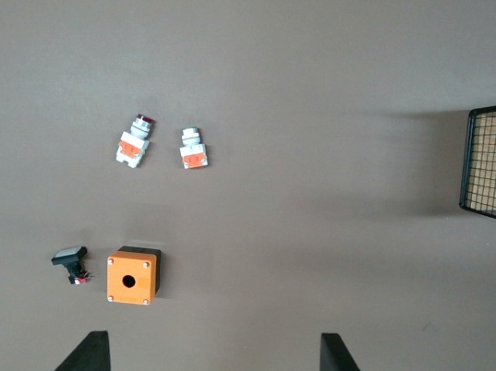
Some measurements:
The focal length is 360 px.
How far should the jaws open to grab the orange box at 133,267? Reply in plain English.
Close to 8.3 cm.

